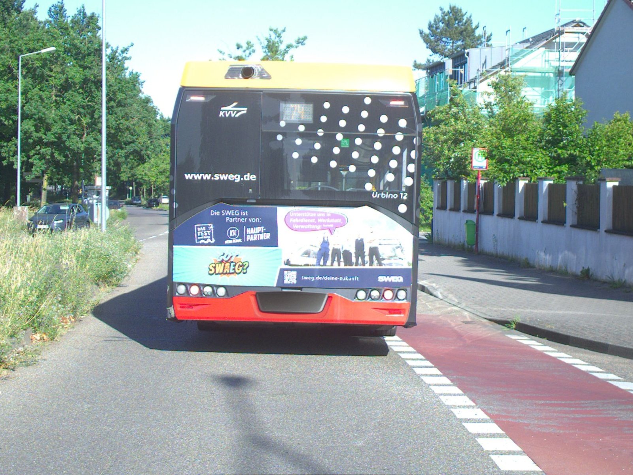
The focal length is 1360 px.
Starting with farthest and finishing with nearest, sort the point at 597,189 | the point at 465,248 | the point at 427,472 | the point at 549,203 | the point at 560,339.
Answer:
the point at 465,248 > the point at 549,203 > the point at 597,189 > the point at 560,339 > the point at 427,472

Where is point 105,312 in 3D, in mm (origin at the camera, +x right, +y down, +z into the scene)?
(-2947, 1038, 18862)

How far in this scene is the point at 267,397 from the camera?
11.3m

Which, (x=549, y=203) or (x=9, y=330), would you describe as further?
(x=549, y=203)

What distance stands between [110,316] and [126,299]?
2958 millimetres

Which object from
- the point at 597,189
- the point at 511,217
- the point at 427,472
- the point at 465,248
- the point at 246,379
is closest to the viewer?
the point at 427,472

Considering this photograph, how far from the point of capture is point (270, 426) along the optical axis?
9.87 m

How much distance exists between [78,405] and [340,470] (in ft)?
10.1

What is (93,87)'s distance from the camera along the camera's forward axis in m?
69.7

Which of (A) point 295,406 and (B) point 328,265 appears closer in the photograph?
(A) point 295,406

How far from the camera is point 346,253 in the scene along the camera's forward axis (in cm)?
1328

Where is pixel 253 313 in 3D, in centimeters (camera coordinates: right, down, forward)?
(-62, 74, 1331)

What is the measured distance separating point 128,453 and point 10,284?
5809mm

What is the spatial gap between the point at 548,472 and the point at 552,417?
229 centimetres

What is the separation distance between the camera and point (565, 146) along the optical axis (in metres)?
35.1

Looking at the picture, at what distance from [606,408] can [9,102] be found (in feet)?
206

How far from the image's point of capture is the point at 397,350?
50.3ft

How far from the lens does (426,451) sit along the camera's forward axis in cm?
897

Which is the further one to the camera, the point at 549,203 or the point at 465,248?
the point at 465,248

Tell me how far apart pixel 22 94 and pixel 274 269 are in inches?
2228

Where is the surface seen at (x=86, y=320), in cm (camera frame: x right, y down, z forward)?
(-292, 105, 1719)

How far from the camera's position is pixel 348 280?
13261 millimetres

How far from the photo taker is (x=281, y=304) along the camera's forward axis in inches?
526
